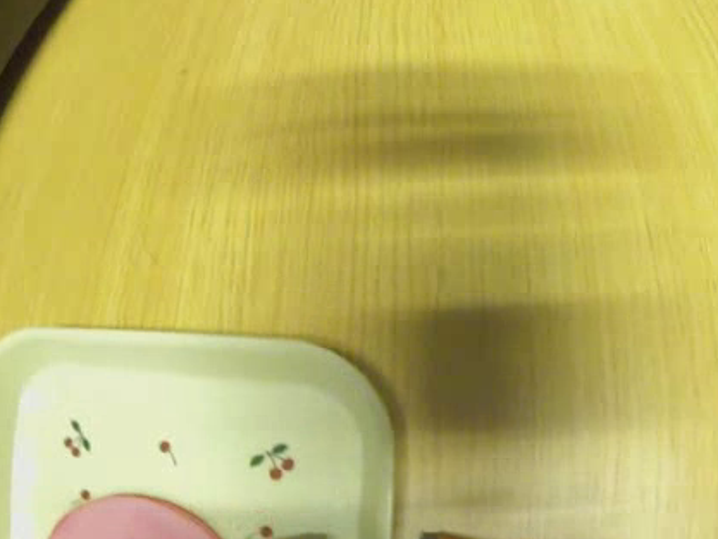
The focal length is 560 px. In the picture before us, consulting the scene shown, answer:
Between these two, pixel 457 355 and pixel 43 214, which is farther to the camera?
pixel 43 214

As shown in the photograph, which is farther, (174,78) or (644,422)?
(174,78)

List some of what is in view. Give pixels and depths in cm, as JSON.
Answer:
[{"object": "pale square plate", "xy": [191, 402], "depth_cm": 16.4}]

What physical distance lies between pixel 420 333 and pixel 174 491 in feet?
0.308

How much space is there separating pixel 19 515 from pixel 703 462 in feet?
0.746

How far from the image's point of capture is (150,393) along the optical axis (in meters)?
0.167

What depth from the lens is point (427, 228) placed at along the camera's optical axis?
0.174 m

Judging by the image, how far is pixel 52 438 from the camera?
6.56 inches

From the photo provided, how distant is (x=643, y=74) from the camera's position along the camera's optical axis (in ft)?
0.608

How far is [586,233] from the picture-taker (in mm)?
163

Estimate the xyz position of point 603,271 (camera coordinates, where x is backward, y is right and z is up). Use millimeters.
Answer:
(-158, 73, 1)

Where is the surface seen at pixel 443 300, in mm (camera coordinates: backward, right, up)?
(-163, 25, -10)

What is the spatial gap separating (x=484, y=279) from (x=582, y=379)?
44mm

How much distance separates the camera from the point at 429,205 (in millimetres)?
177

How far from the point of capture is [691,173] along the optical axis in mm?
165

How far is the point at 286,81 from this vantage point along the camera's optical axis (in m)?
0.211

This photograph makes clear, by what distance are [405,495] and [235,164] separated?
0.139m

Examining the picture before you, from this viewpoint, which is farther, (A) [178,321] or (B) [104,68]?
(B) [104,68]
